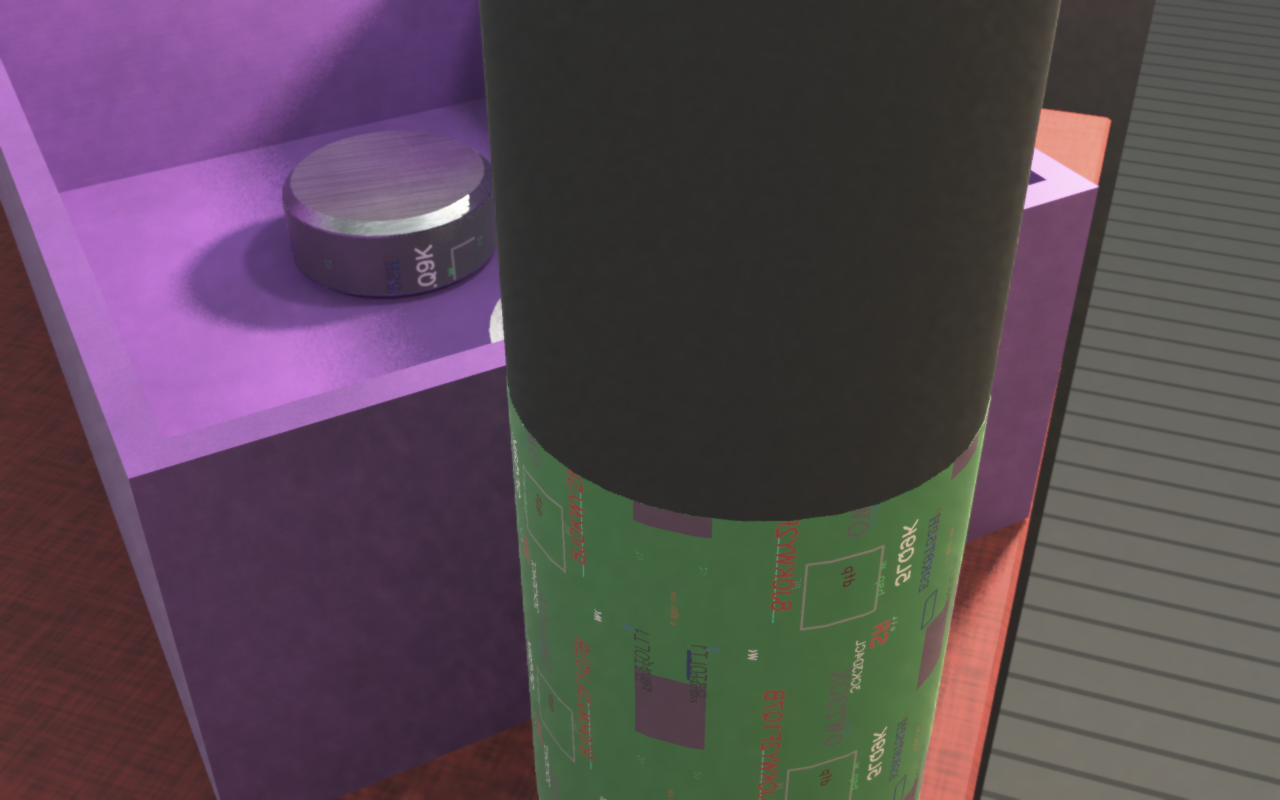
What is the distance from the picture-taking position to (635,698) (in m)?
0.259

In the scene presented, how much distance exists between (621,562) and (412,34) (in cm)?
48.6

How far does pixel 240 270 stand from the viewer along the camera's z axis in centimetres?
57.8

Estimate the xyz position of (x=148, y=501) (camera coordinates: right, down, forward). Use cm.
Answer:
(-10.2, 2.1, 29.5)

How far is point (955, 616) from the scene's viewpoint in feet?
1.392

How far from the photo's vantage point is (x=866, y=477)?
22.5 centimetres

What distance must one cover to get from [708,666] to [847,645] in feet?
0.080

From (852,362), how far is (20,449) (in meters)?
0.373

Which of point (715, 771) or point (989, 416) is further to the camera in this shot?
point (989, 416)

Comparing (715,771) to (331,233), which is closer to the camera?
(715,771)

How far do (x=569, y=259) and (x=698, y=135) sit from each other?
0.107ft

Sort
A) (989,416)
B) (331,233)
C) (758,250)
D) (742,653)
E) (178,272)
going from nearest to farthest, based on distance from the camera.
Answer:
1. (758,250)
2. (742,653)
3. (989,416)
4. (331,233)
5. (178,272)

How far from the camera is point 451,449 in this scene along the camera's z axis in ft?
1.074

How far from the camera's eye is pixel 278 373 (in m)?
0.520

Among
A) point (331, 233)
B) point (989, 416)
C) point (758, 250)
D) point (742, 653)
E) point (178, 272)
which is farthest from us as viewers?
point (178, 272)

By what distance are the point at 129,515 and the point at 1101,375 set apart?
1749 mm

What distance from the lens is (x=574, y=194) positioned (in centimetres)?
20.3

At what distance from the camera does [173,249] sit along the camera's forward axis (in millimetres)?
592

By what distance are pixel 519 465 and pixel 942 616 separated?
84 millimetres

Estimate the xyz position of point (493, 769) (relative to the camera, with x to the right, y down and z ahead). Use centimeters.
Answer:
(-3.9, 9.9, 38.0)

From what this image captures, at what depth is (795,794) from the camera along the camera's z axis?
26.9cm

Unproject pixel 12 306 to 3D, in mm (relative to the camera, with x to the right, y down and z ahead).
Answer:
(-248, -37, 563)

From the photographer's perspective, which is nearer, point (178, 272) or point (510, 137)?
point (510, 137)
